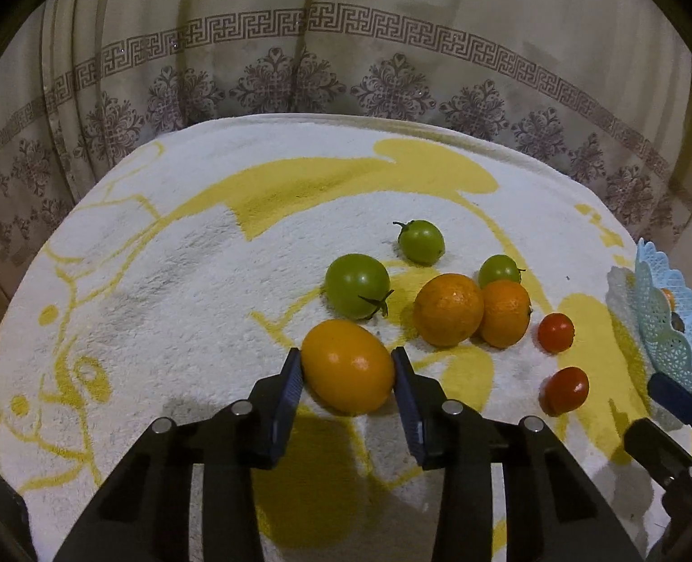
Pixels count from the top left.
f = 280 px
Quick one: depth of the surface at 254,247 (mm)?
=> Approximately 171mm
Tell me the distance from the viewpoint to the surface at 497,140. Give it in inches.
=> Approximately 16.6in
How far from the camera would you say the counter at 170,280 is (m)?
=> Approximately 0.145m
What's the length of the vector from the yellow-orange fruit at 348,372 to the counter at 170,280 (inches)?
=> Approximately 4.8in
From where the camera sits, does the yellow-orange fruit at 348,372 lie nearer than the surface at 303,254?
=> Yes
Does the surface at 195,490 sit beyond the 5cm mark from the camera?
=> Yes
